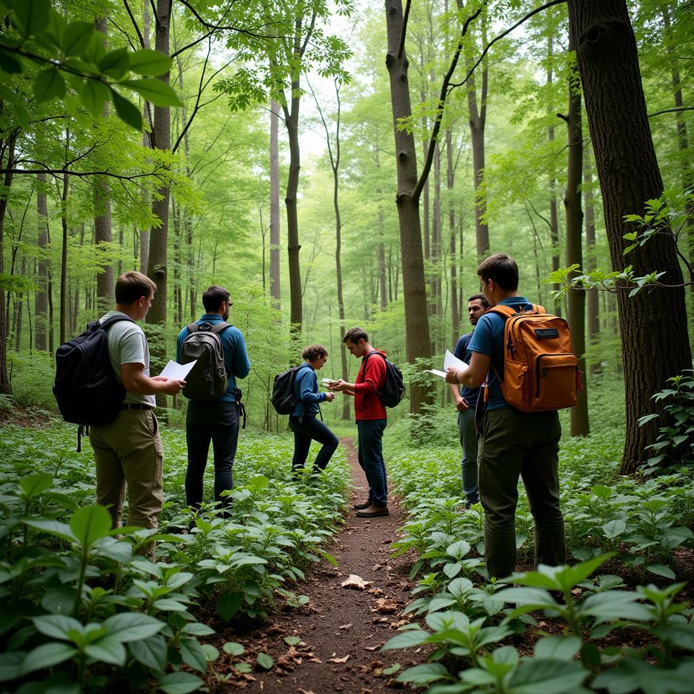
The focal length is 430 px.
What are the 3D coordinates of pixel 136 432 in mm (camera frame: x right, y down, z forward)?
(-1307, 533, 2699)

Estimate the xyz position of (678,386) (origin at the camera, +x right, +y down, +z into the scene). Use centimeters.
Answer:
(284, 34, 372)

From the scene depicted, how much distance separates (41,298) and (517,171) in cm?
1949

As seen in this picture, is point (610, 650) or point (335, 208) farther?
point (335, 208)

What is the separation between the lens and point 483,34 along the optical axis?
728 centimetres

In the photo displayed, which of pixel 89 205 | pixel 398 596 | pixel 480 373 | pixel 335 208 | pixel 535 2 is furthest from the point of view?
pixel 335 208

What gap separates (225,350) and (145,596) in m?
2.35

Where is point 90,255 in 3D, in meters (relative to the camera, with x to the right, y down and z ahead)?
(-7.49, -2.68, 12.69)

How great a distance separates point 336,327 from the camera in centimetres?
3469

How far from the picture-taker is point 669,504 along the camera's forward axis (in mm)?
2967

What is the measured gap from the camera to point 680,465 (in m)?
3.73

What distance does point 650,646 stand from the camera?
194 cm

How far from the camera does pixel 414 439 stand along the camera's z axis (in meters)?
9.55

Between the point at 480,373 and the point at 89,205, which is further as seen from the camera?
the point at 89,205

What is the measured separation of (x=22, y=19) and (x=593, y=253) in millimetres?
13546

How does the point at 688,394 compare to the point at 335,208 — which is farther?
the point at 335,208

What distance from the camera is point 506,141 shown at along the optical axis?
1961 centimetres

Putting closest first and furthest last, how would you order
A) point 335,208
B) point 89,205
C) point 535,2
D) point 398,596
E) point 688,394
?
point 398,596, point 688,394, point 89,205, point 535,2, point 335,208

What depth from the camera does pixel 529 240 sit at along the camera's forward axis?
70.6 feet

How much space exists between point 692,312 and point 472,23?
26.2 feet

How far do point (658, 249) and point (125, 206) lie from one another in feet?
19.8

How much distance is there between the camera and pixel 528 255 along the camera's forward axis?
67.1 feet

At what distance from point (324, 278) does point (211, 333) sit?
26.3m
